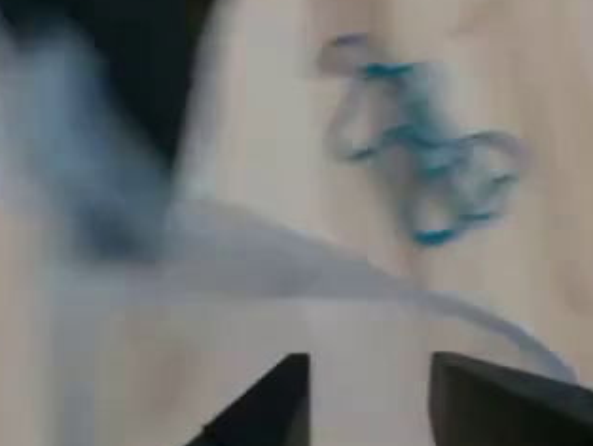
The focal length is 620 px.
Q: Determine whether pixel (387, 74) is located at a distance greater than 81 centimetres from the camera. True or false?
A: False.
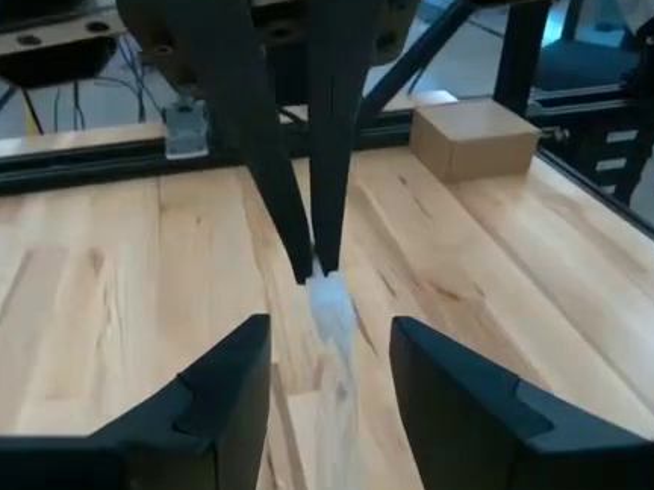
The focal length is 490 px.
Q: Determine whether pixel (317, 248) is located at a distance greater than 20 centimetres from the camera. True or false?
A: False.
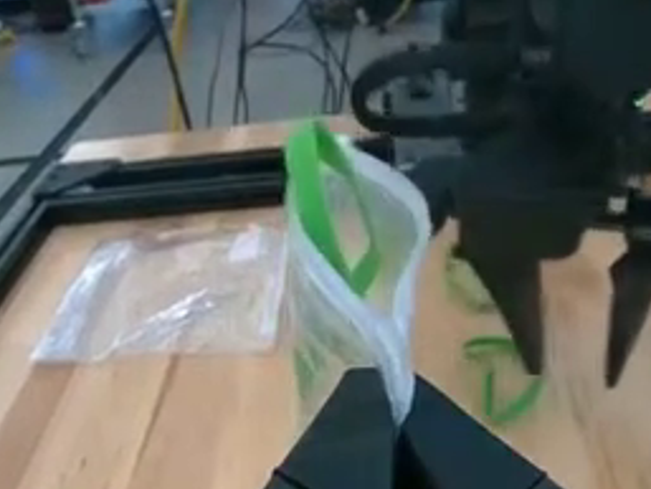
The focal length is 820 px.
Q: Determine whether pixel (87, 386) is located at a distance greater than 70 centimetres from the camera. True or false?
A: False.
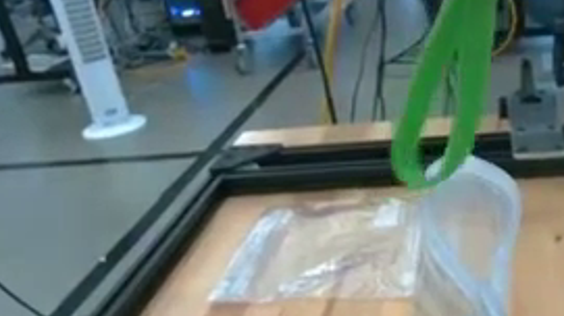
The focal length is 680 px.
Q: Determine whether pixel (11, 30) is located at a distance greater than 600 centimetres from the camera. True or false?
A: False.
